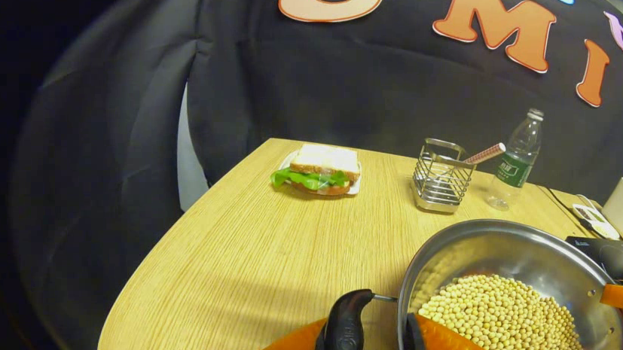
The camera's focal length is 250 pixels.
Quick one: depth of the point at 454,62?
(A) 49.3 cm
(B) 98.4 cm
A
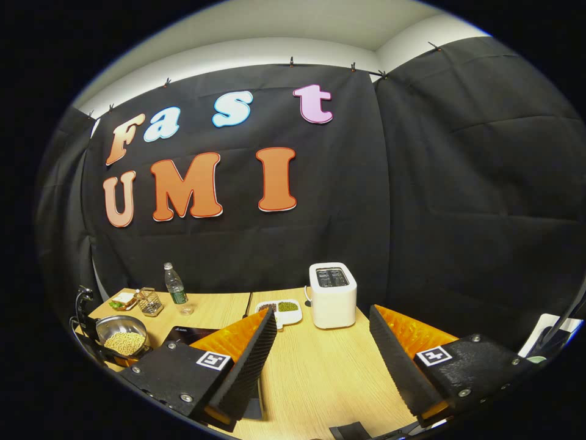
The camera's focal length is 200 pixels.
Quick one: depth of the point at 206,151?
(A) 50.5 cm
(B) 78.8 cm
B
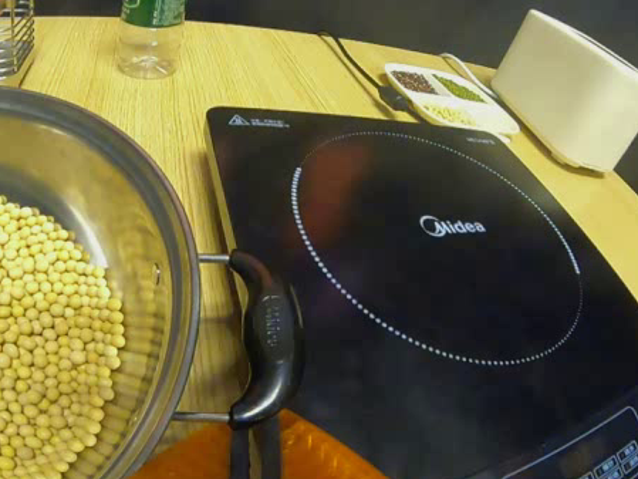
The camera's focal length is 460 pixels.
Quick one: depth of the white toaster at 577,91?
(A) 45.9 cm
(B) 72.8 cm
A
